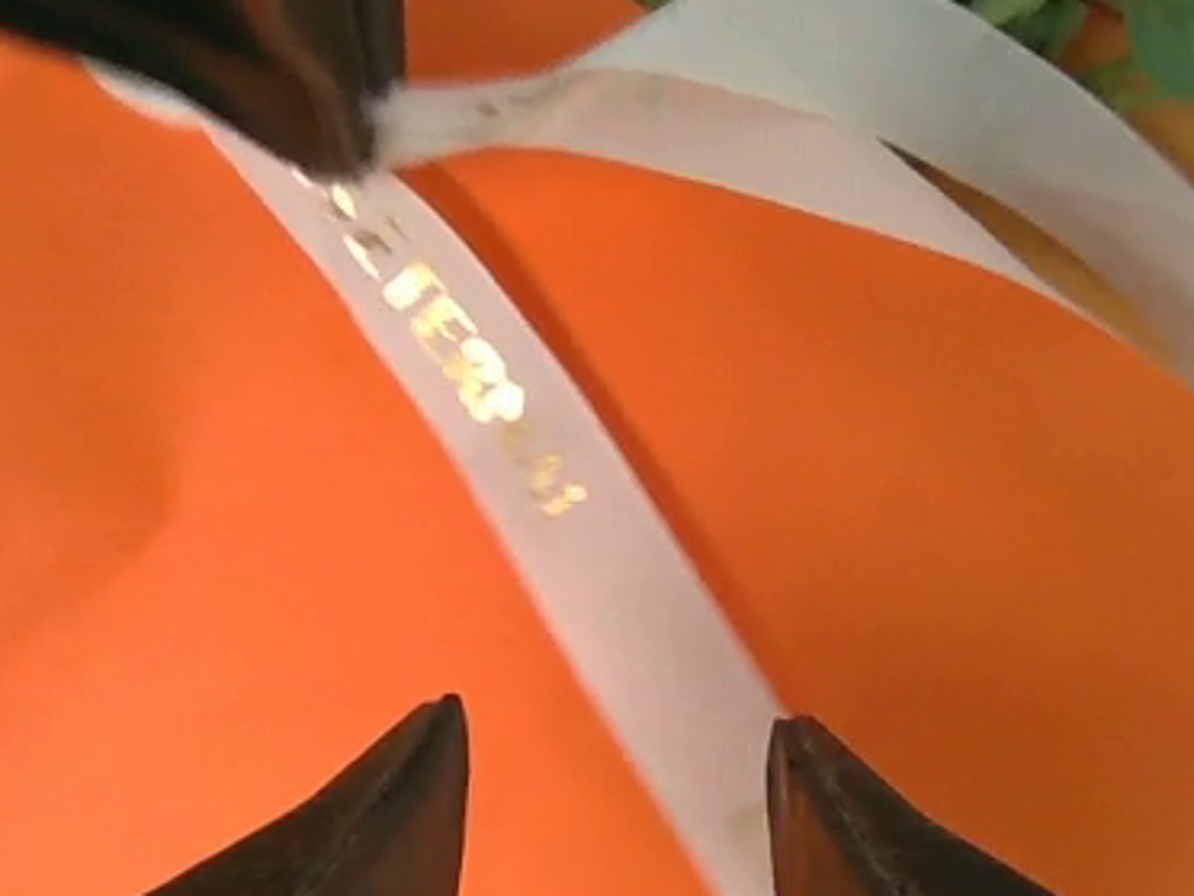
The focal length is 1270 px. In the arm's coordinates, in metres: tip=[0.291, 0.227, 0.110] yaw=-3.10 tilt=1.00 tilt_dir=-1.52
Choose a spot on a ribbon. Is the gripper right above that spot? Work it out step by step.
Ribbon: at (563, 534)
Going straight down, the gripper lands at: (623, 739)
Error right in the picture ≈ -0.011 m
Error up in the picture ≈ 0.034 m
Picture right, in the arm's axes = (cos(yaw), sin(yaw)) = (cos(-3.10), sin(-3.10)) = (-0.999, -0.042)
Picture up, in the arm's axes = (-sin(yaw), cos(yaw)) = (0.042, -0.999)
Move = error right · picture right + error up · picture up = -0.011 · (-0.999, -0.042) + 0.034 · (0.042, -0.999) = (0.012, -0.034) m
Goal = tip + move = (0.291, 0.227) + (0.012, -0.034) = (0.303, 0.193) m
Distance to move = √(0.012² + (-0.034)²) = 0.036 m
Lined up (within 0.02 m)? 0.036 ≥ 0.02, so no
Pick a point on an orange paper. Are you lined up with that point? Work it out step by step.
Orange paper: at (17, 550)
Going straight down, the gripper lands at: (623, 739)
Error right in the picture ≈ -0.105 m
Error up in the picture ≈ 0.030 m
Picture right, in the arm's axes = (cos(yaw), sin(yaw)) = (cos(-3.10), sin(-3.10)) = (-0.999, -0.042)
Picture up, in the arm's axes = (-sin(yaw), cos(yaw)) = (0.042, -0.999)
Move = error right · picture right + error up · picture up = -0.105 · (-0.999, -0.042) + 0.030 · (0.042, -0.999) = (0.106, -0.026) m
Goal = tip + move = (0.291, 0.227) + (0.106, -0.026) = (0.397, 0.201) m
Distance to move = √(0.106² + (-0.026)²) = 0.109 m
Lined up (within 0.02 m)? 0.109 ≥ 0.02, so no
